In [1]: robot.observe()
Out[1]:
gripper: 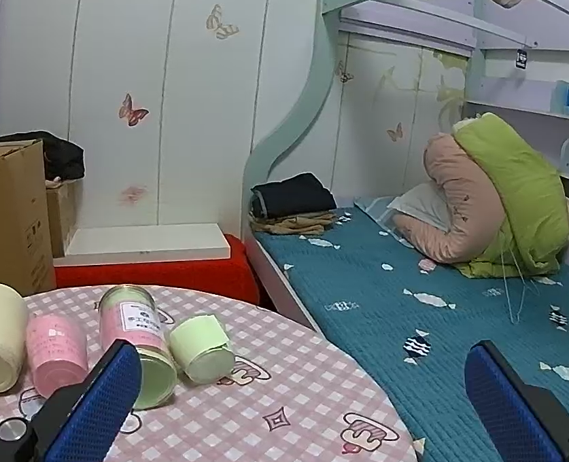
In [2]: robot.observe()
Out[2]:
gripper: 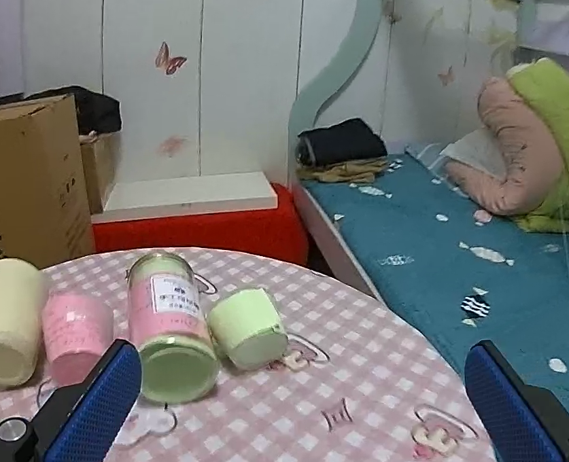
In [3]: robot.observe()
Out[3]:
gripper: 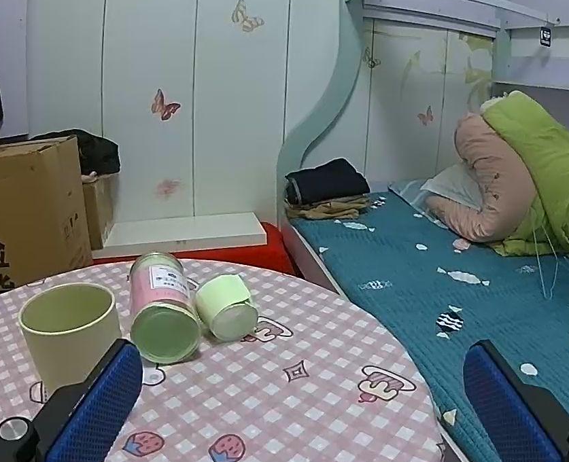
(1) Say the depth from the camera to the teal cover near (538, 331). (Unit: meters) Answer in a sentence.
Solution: The range from the camera to the teal cover near (538, 331) is 0.88 metres.
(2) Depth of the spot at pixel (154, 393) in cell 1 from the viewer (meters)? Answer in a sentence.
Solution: The spot at pixel (154, 393) in cell 1 lies at roughly 0.35 metres from the camera.
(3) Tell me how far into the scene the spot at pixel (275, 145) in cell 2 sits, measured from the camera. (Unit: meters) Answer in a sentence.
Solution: The z-distance from the camera to the spot at pixel (275, 145) in cell 2 is 1.76 metres.
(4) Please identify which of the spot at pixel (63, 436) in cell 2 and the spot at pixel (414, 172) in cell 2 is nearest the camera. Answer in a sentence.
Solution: Of the spot at pixel (414, 172) in cell 2 and the spot at pixel (63, 436) in cell 2, the one nearer the lens is the spot at pixel (63, 436) in cell 2.
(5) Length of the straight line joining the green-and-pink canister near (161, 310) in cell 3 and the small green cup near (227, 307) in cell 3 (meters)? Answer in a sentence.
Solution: Going straight from the green-and-pink canister near (161, 310) in cell 3 to the small green cup near (227, 307) in cell 3 covers 0.07 metres.
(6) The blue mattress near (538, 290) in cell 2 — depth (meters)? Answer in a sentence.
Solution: The depth of the blue mattress near (538, 290) in cell 2 is 0.93 metres.
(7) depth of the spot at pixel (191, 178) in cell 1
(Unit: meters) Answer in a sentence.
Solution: Relative to the camera, the spot at pixel (191, 178) in cell 1 sits at a depth of 1.76 metres.
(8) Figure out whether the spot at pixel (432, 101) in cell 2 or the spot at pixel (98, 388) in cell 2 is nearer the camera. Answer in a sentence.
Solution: Of the spot at pixel (98, 388) in cell 2 and the spot at pixel (432, 101) in cell 2, the camera is closer to the spot at pixel (98, 388) in cell 2.
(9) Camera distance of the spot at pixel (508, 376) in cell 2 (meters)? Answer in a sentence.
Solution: The spot at pixel (508, 376) in cell 2 lies at roughly 0.09 metres from the camera.
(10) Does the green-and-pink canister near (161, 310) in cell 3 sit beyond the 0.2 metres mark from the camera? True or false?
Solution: True
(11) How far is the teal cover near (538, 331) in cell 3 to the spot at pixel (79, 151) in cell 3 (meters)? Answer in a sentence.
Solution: The teal cover near (538, 331) in cell 3 and the spot at pixel (79, 151) in cell 3 are 1.56 metres apart.
